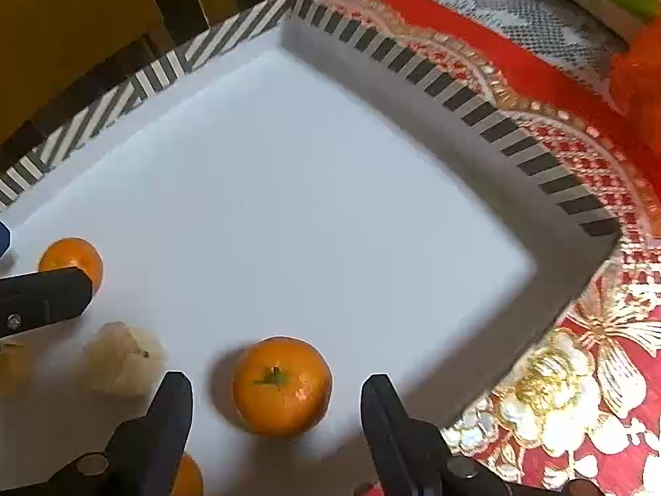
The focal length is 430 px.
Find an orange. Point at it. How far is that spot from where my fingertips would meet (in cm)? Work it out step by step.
Where the fingertips would meet: at (277, 388), depth ≈ 12.9 cm
Orange: at (282, 381), depth ≈ 13.1 cm
Forward = object depth - fingertip depth = 13.1 - 12.9 = 0.2 cm
Right of the fingertips ≈ 0.2 cm
Down from the fingertips ≈ -0.2 cm
Distance = √(forward² + right² + down²) = √(0.2² + 0.2² + (-0.2)²) = 0.3 cm
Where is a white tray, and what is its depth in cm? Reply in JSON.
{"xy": [294, 190], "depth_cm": 19.6}
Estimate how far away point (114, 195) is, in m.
0.22
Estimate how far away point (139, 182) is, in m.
0.22
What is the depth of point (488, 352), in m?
0.15
